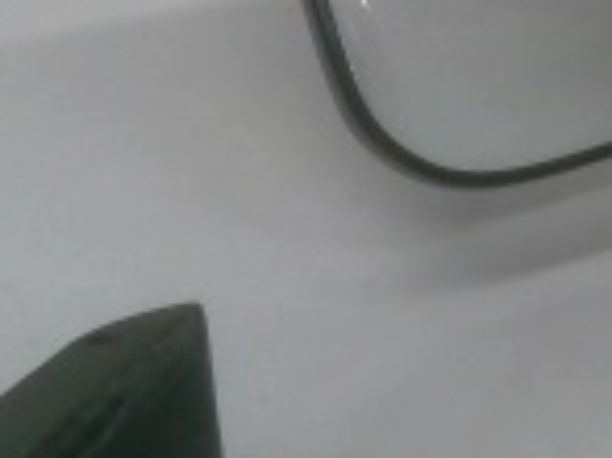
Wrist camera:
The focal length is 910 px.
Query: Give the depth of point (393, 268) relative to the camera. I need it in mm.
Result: It's about 217 mm away.
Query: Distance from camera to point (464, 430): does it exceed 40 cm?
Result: No.
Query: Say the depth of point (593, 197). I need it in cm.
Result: The depth is 22.7 cm.
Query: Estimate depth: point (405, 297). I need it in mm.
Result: Roughly 209 mm.
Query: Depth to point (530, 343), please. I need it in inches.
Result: Around 7.6 in.
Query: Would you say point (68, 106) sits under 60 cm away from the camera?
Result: Yes.
